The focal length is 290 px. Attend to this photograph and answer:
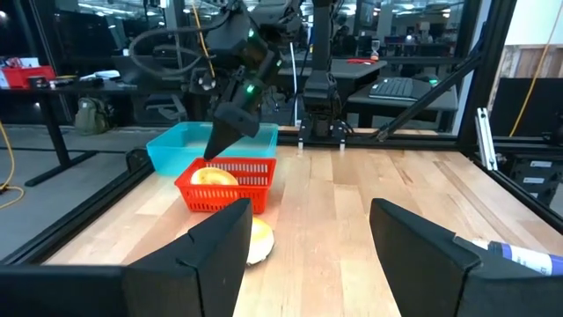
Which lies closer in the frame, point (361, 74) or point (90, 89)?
point (361, 74)

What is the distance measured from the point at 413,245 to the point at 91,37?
14.091 ft

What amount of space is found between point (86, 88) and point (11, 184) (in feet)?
3.548

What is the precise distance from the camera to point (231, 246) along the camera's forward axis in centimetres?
8.0

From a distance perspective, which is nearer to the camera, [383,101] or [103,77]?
[383,101]

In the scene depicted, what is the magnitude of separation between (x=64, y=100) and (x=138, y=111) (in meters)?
0.954

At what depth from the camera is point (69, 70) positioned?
3.467m

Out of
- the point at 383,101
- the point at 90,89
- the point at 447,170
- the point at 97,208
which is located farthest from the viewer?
the point at 90,89

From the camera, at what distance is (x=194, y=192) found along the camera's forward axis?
1.525 ft

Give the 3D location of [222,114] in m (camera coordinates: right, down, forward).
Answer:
(-0.086, -0.065, 0.395)

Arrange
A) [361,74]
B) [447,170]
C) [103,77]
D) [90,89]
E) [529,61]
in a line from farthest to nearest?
[529,61] > [103,77] > [90,89] > [361,74] > [447,170]

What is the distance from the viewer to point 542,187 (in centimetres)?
71.6

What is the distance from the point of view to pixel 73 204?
1.982m

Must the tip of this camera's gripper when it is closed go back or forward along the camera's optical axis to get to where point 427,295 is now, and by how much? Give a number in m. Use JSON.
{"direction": "back", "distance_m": 0.039}

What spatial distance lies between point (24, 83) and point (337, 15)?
2.480 m

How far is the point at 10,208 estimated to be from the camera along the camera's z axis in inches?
76.60

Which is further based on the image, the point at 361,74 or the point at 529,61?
the point at 529,61

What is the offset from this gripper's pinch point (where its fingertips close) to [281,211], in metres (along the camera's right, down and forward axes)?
(-0.015, 0.066, 0.369)

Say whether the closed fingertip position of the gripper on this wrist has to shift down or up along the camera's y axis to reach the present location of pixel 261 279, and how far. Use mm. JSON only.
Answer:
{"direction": "down", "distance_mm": 125}

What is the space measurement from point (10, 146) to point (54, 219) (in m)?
1.924

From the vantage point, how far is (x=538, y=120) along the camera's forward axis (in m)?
2.612

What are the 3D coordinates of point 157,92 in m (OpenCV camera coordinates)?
(-0.928, -0.502, 2.083)

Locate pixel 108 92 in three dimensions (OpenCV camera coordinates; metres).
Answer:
(-1.245, -0.484, 2.004)

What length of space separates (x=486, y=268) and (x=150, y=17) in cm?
399.7

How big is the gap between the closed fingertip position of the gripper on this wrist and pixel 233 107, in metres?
0.314

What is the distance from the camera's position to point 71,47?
3388 mm

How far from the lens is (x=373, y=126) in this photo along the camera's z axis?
1.024 metres
